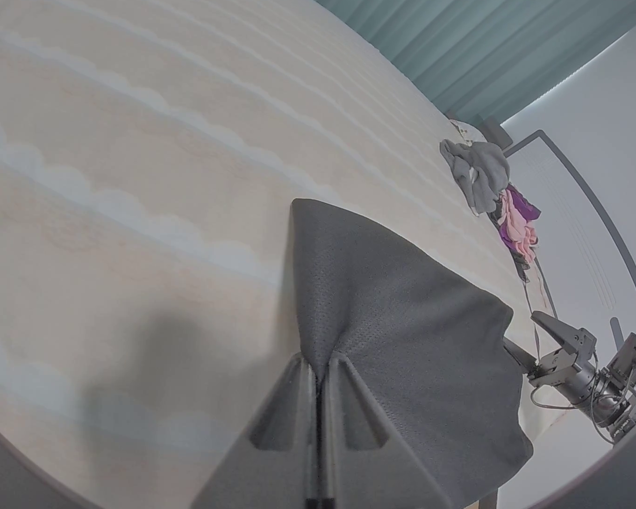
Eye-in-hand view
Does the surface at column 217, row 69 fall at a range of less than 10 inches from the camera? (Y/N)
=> Y
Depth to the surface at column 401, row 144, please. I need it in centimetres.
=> 34.2
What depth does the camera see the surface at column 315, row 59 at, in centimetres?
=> 29.5
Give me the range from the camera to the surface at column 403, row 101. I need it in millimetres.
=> 535
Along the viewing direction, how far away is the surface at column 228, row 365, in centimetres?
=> 9.4
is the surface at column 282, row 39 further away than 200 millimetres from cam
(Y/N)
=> Y
